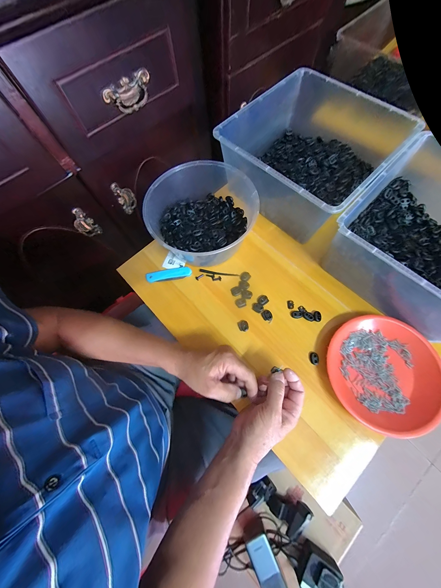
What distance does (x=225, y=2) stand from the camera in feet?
1.103

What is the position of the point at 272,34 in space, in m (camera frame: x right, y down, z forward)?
(0.105, -0.532, 0.422)

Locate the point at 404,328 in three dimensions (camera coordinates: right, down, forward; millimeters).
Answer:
(337, 63, 378)

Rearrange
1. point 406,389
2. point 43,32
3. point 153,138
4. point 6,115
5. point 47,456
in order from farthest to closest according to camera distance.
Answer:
point 153,138 > point 406,389 > point 6,115 > point 43,32 > point 47,456

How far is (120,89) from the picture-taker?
1.124 ft

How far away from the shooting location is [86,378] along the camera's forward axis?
0.306 m

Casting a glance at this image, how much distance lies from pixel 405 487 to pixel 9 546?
112.5 centimetres

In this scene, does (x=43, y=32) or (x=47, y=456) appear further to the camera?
(x=43, y=32)

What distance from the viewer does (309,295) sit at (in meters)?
0.437

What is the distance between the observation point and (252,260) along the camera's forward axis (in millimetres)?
462

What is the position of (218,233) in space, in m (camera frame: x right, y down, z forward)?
(-0.004, -0.138, 0.472)

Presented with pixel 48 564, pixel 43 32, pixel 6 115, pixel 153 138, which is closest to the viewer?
pixel 48 564

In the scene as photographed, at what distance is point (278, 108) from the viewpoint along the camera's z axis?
19.60 inches

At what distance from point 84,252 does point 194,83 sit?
18.89 inches

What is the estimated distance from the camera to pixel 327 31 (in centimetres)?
49.9

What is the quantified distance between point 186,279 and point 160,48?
15.54 inches

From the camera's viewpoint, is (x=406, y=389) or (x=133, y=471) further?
(x=406, y=389)

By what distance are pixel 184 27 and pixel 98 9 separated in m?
0.138

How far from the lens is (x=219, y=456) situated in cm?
30.7

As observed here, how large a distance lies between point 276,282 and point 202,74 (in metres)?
0.442

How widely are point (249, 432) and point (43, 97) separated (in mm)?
563

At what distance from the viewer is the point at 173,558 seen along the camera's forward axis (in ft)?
0.880

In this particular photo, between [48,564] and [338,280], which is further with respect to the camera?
[338,280]
